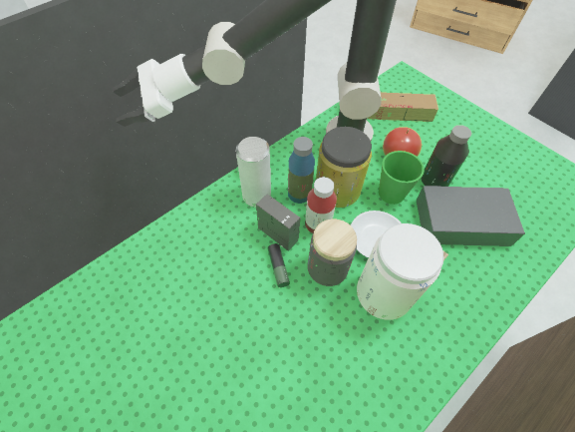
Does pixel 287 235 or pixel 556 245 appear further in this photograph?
pixel 556 245

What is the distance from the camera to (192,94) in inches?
39.04

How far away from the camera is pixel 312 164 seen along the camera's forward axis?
62.0 cm

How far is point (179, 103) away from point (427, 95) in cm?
60.2

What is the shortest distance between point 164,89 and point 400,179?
45.2 cm

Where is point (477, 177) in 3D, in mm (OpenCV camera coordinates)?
(364, -75, 736)

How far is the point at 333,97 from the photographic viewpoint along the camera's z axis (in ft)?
6.24

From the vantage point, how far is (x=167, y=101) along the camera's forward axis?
0.68 metres

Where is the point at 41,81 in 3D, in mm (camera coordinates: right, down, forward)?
(-472, -258, 713)

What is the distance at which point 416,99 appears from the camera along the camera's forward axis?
797 millimetres

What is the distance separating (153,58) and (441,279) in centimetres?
75.1

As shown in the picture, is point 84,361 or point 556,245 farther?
point 556,245

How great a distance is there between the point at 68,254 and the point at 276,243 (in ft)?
2.44

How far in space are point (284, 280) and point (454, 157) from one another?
35.0 cm

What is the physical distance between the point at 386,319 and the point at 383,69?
1.76m

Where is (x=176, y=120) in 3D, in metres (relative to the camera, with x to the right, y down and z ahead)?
(-0.298, -0.258, 1.012)

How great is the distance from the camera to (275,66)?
114.2cm

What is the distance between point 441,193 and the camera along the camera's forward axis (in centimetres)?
65.9

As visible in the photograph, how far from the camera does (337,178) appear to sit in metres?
0.62

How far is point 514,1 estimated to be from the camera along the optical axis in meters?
2.05
